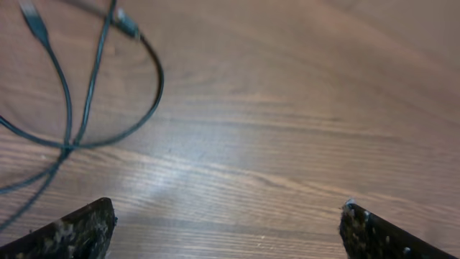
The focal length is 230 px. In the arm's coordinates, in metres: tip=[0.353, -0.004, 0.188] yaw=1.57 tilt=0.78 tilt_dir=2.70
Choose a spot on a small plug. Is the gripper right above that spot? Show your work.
Small plug: at (34, 21)
Where the gripper would land: (163, 195)
Error right in the picture ~ -0.154 m
Error up in the picture ~ 0.185 m
Picture right, in the arm's axes = (cos(yaw), sin(yaw)) = (cos(1.57), sin(1.57)) = (0.001, 1.000)
Picture up, in the arm's axes = (-sin(yaw), cos(yaw)) = (-1.000, 0.001)
Move = error right * picture right + error up * picture up = -0.154 * (0.001, 1.000) + 0.185 * (-1.000, 0.001) = (-0.185, -0.154) m
Target = tip + move = (0.353, -0.004) + (-0.185, -0.154) = (0.168, -0.158) m
Distance to move = sqrt((-0.185)**2 + (-0.154)**2) = 0.241 m
Lined up (within 0.02 m)? 0.241 >= 0.02, so no
